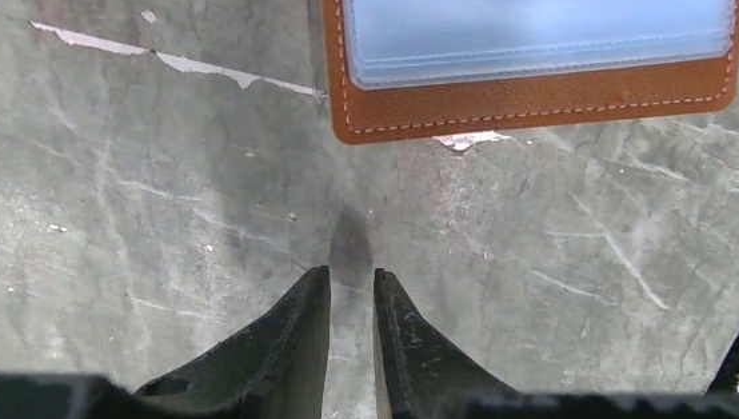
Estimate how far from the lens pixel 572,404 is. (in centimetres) 3.3 centimetres, roughly.
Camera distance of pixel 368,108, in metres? 0.135 metres.
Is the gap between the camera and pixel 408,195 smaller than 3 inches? No.
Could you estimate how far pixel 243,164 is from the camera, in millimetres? Estimated at 148 millimetres.
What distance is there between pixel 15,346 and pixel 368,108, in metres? Around 0.117 metres.
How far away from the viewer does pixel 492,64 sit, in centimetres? The depth is 13.4 centimetres.
